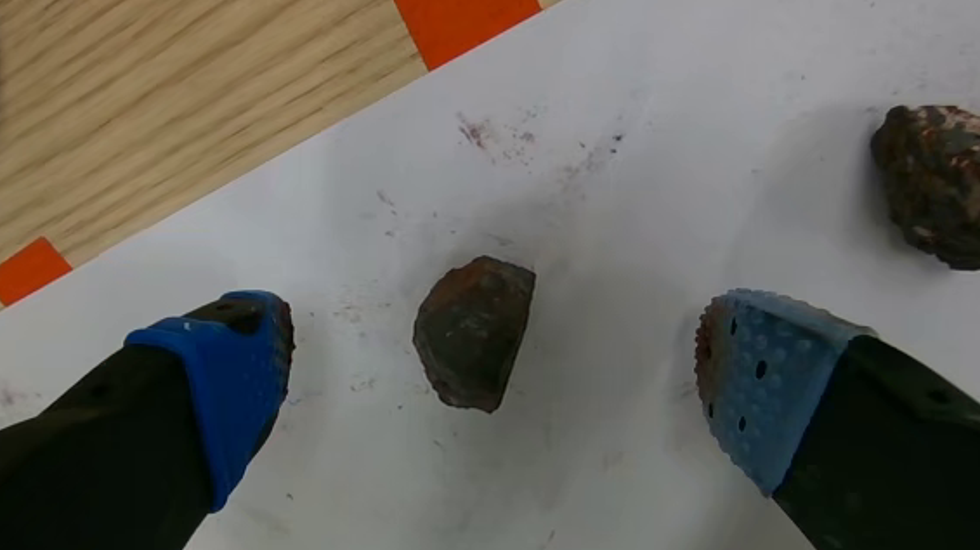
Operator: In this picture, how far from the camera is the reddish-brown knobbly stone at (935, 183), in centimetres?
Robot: 9.3
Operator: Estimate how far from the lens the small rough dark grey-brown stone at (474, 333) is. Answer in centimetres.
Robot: 11.3
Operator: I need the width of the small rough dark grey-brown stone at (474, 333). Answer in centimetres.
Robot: 1.8
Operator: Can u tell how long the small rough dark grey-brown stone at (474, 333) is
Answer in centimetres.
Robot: 2.7
